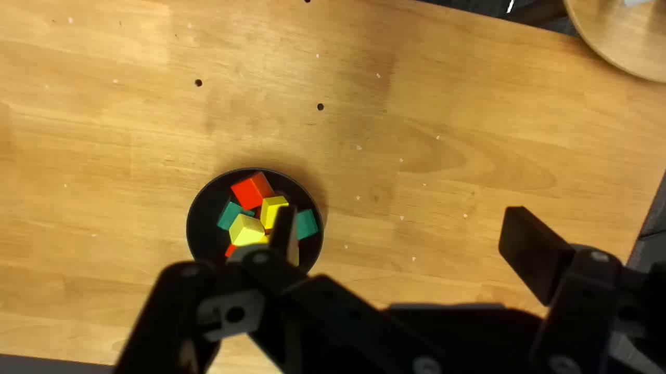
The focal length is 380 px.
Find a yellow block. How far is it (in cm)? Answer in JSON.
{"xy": [267, 208], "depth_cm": 47.1}
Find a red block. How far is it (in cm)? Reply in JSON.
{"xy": [253, 190], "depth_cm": 48.1}
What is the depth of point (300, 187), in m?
0.505
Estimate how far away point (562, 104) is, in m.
0.528
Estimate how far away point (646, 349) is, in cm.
11.2
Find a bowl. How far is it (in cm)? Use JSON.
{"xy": [209, 239], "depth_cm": 52.7}
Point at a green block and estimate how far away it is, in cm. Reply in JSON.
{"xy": [306, 222], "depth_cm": 50.5}
